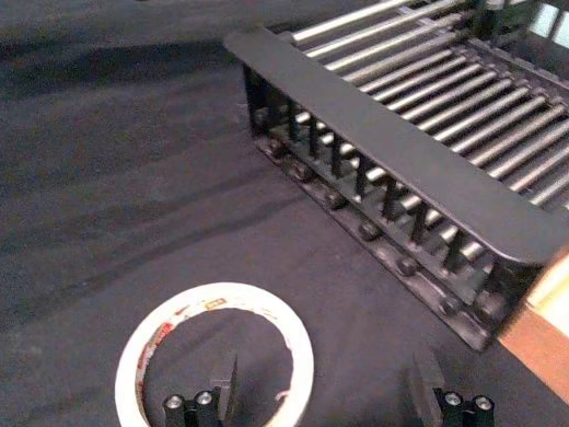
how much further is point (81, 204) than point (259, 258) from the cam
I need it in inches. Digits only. 1.7
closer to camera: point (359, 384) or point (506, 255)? point (506, 255)
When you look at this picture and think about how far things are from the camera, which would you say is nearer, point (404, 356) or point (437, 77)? point (404, 356)
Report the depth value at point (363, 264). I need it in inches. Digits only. 9.9
